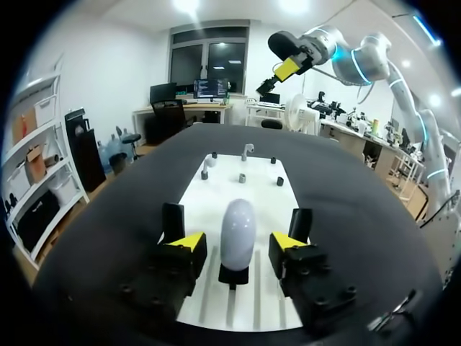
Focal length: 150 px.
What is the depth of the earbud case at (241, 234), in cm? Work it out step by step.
True span ≈ 2.3 cm
Endpoints: (220, 234), (256, 234)
Apparent span = 256 − 220 = 36 px
Distance from the camera = focal length × true span / apparent span = 150 × 2.3 / 36 = 9.6 cm
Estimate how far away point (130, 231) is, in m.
0.141
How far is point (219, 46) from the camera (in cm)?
213.3
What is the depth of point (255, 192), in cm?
21.5
